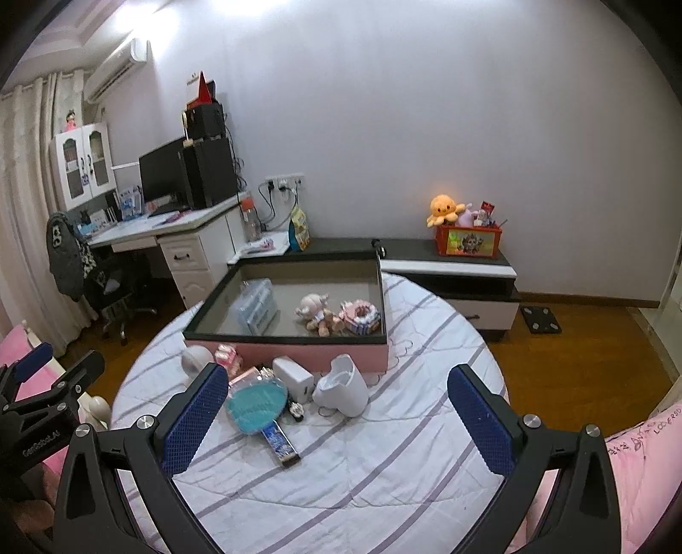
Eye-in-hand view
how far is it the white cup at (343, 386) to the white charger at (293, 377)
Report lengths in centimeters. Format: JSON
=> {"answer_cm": 6}
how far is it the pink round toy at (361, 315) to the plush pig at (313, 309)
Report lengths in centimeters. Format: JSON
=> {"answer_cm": 7}
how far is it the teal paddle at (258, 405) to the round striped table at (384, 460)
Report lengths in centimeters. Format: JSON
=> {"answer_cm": 15}
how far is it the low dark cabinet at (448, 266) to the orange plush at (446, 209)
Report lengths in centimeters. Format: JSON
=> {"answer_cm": 29}
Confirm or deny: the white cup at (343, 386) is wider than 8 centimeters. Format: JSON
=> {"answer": false}
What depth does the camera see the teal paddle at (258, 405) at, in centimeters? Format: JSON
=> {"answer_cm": 26}
